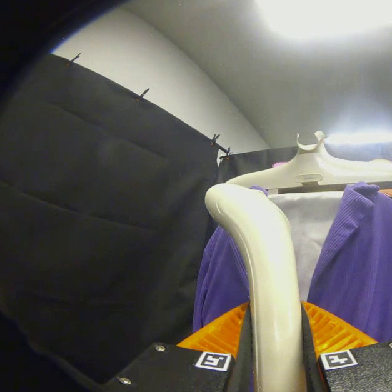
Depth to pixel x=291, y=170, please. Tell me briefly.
Looking through the camera, pixel x=291, y=170 is about 35.8 centimetres away.
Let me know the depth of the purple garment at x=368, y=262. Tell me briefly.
The distance between the lens and the purple garment at x=368, y=262 is 17.3 centimetres.
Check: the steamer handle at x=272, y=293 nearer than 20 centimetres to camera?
Yes
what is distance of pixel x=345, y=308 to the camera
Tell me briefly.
From the lens, pixel x=345, y=308 is about 16.5 centimetres away.
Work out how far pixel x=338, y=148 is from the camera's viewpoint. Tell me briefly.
The estimated depth of pixel x=338, y=148 from the camera is 86.7 centimetres.
